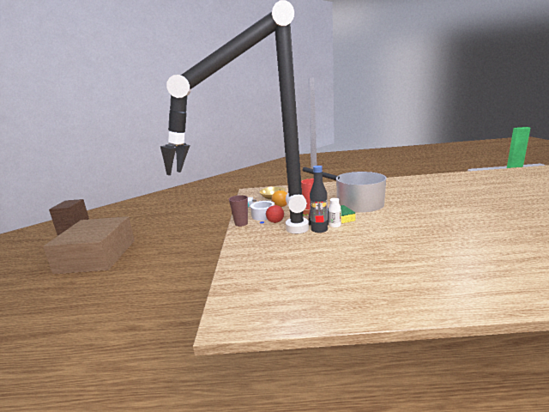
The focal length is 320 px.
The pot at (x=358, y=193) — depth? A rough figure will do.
1.3 m or so.

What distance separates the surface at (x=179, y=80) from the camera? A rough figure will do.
About 0.9 m.

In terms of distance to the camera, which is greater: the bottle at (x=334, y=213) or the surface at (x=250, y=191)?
The surface at (x=250, y=191) is more distant.

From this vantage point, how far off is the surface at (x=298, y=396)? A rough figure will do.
Close to 1.3 m.

